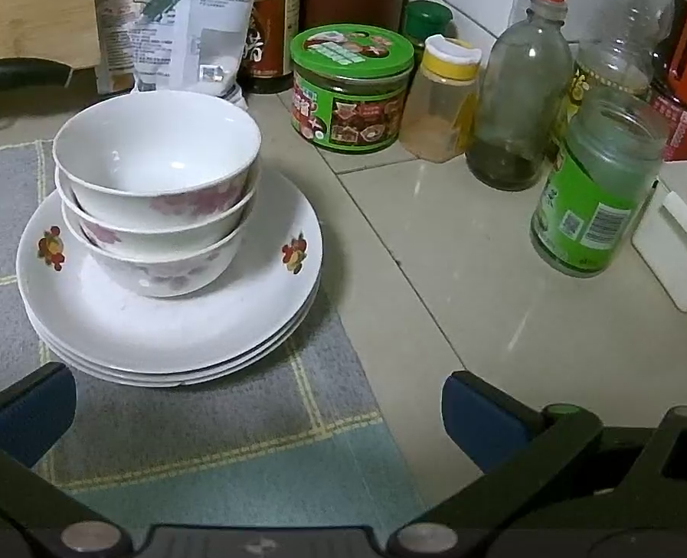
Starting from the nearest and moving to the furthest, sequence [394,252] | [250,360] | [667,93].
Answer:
[250,360], [394,252], [667,93]

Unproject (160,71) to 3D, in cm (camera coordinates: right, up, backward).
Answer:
(-15.7, 18.1, -45.4)

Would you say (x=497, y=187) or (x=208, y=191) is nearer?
(x=208, y=191)

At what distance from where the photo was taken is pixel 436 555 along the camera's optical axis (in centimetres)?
5.4

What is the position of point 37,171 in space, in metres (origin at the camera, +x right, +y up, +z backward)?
(-0.243, 0.085, -0.402)

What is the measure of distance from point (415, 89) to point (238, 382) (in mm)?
273

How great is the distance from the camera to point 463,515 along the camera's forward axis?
0.203 feet

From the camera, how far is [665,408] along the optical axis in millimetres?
321

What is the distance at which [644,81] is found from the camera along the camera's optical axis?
16.16 inches

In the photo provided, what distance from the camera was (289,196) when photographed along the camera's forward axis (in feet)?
1.14

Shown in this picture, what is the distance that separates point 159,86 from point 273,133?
11.2 centimetres

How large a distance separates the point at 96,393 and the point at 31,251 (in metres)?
0.09

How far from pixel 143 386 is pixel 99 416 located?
0.097 feet

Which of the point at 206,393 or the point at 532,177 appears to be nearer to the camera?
the point at 206,393

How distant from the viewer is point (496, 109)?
0.42 meters

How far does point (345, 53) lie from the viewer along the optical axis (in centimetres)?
42.3

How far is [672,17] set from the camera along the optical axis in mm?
374

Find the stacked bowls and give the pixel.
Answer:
[158,190]
